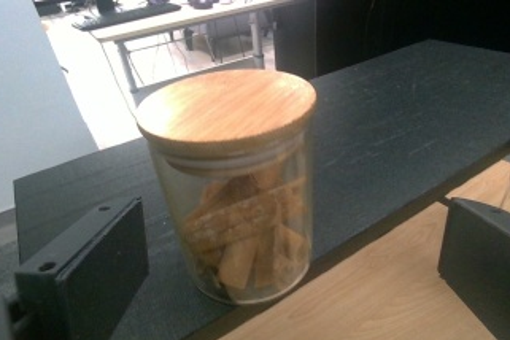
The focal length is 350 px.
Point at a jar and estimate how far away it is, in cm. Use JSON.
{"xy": [232, 186], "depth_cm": 11.6}
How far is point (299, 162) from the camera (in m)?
0.12
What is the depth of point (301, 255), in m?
0.15
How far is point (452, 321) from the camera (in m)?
0.37
